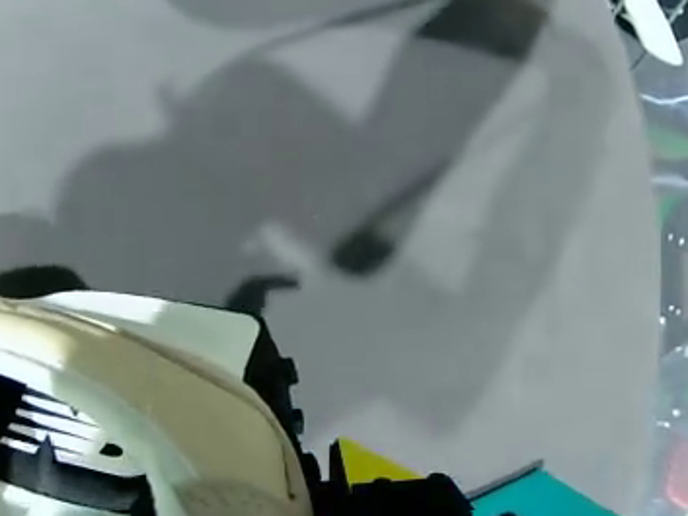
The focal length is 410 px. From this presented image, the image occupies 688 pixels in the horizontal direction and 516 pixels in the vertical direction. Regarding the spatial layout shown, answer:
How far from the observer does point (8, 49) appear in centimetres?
23.0

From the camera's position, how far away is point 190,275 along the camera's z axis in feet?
0.942

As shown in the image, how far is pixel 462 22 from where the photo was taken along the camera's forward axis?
1.188 ft

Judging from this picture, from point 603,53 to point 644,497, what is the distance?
73.7cm

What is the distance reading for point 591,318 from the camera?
16.54 inches

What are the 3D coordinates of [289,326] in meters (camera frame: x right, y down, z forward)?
(-0.042, 0.052, 0.311)

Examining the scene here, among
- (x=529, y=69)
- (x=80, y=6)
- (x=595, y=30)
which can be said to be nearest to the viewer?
(x=80, y=6)

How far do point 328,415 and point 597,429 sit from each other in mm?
379

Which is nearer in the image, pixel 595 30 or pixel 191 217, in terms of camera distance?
pixel 191 217

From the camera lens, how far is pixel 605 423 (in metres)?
0.440

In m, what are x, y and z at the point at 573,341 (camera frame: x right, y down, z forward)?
(0.263, 0.090, 0.410)

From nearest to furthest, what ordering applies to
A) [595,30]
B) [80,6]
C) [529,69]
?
[80,6] → [529,69] → [595,30]

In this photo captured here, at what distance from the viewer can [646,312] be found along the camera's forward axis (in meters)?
0.464

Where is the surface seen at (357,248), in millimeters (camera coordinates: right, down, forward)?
(11, -8, 328)

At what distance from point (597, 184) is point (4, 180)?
0.596 metres

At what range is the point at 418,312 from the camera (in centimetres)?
34.5

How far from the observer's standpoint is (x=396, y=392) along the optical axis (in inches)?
13.36

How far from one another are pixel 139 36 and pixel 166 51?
0.030 metres

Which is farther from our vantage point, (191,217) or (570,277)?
(570,277)

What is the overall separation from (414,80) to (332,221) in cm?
15.2

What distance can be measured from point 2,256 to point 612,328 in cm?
64.0

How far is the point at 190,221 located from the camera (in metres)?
0.287

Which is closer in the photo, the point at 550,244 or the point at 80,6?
the point at 80,6
